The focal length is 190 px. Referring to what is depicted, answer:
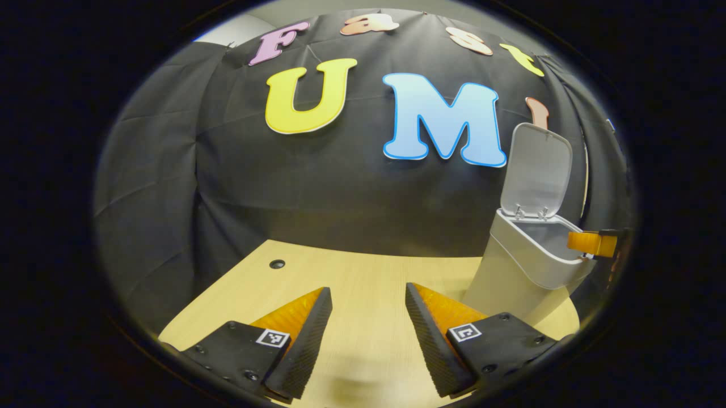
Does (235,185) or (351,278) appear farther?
(235,185)

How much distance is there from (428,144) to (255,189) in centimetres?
69.4

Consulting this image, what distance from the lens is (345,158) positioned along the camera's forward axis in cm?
56.6

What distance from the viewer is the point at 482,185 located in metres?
0.51

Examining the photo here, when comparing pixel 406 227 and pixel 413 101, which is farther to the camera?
pixel 406 227

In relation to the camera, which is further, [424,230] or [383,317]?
[424,230]

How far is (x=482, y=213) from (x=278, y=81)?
96.2 cm

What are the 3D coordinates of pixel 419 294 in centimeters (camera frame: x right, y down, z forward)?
(4.2, 7.6, 11.5)

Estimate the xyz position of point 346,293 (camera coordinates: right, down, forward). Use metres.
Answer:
(-0.055, 0.314, 0.507)

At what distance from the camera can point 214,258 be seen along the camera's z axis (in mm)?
762

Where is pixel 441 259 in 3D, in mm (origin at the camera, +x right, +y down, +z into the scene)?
(325, 257, 675)

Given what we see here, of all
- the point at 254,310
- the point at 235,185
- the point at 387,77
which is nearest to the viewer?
the point at 254,310

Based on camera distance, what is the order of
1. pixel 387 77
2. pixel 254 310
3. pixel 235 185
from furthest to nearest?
pixel 235 185, pixel 387 77, pixel 254 310

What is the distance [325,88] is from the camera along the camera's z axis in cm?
48.3

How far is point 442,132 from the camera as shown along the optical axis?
47.8 cm

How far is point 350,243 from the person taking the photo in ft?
2.23

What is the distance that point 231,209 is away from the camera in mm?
742

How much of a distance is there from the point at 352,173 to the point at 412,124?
0.857 feet

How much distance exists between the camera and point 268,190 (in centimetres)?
66.0

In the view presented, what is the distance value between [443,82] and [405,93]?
15.6 cm

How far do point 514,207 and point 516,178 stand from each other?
7.1 cm

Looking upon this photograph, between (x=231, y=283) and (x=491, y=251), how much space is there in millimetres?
777

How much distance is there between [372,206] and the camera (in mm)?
607
